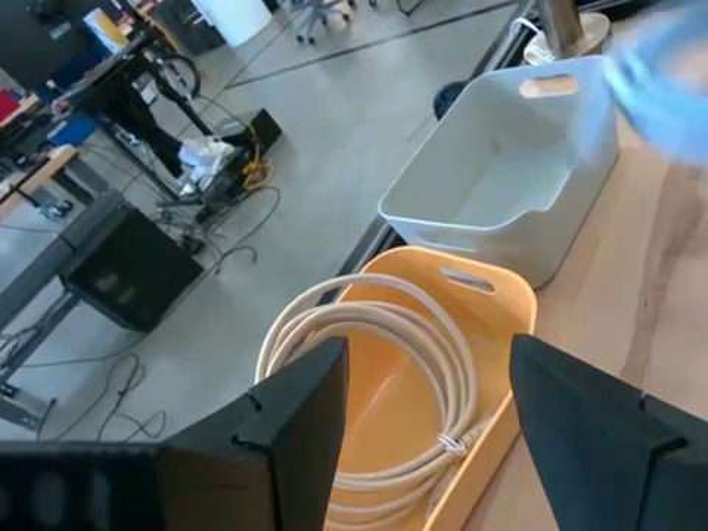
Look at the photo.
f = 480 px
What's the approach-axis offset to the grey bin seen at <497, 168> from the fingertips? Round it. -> 40 cm
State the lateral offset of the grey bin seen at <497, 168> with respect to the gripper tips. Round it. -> Right by 11 cm
